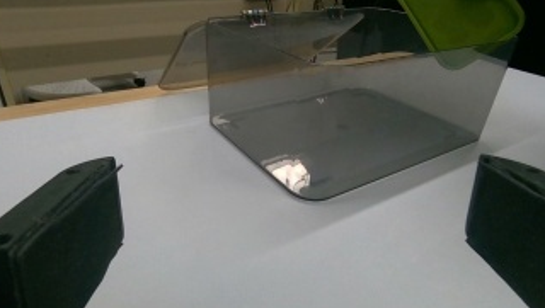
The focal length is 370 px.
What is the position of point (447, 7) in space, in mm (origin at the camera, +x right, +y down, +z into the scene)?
(162, -137, 349)

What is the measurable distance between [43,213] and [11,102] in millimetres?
1398

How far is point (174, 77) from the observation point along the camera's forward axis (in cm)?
42.3

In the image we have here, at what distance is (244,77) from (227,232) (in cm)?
11.6

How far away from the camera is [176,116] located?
370mm

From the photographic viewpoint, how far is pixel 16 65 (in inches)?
45.53

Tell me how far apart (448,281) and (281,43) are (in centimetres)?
27.0

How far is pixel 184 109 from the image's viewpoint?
0.385 metres

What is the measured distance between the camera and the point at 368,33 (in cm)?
43.7

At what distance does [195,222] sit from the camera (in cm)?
23.4

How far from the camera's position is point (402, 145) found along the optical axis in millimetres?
286

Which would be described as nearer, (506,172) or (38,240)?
(38,240)

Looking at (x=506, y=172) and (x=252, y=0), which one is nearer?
(x=506, y=172)

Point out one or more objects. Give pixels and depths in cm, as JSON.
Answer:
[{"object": "box", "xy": [353, 104], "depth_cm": 23.5}]

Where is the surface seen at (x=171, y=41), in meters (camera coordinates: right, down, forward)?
(-0.396, -0.438, 1.415)

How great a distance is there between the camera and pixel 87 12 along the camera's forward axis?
3.935ft

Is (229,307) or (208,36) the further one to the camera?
(208,36)

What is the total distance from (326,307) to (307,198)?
0.286ft
